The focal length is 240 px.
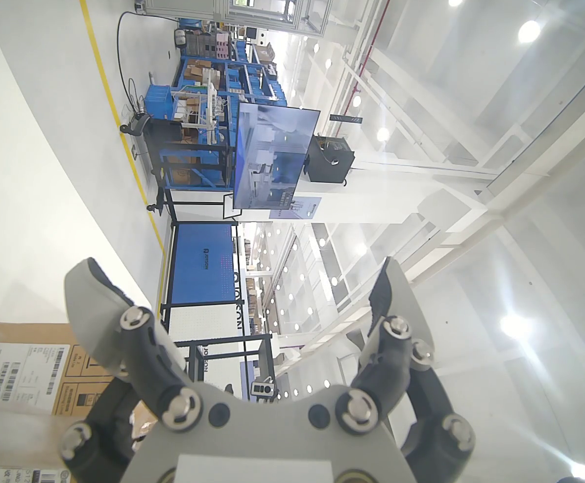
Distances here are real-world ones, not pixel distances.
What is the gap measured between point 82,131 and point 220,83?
11.551ft

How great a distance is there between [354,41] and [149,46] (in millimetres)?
4111

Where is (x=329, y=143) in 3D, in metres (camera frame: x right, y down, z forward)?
(0.587, -1.575, 3.893)

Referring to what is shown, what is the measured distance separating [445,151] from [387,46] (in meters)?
2.42

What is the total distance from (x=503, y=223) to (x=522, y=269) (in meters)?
0.87

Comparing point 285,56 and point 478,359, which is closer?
point 478,359

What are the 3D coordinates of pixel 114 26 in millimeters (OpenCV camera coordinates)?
(-1467, -1802, 1722)

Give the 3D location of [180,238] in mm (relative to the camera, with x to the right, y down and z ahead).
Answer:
(-1891, -52, 3797)

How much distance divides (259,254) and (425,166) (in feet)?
12.79

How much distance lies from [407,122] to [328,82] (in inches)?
86.72

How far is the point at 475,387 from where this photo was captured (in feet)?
12.63

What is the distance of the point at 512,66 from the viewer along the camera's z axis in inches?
129.43

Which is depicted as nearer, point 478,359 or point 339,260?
point 478,359

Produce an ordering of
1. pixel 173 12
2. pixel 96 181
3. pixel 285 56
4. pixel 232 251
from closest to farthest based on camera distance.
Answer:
pixel 96 181, pixel 173 12, pixel 232 251, pixel 285 56

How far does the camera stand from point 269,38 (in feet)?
18.83

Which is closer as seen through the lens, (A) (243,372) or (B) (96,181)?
(B) (96,181)

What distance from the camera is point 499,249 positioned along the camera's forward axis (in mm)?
4391

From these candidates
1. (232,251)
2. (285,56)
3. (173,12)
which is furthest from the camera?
(285,56)

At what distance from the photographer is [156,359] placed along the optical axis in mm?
67

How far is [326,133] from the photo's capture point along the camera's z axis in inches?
193.78

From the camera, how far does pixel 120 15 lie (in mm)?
1794

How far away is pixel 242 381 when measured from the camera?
275.0 centimetres

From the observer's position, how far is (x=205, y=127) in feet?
8.69
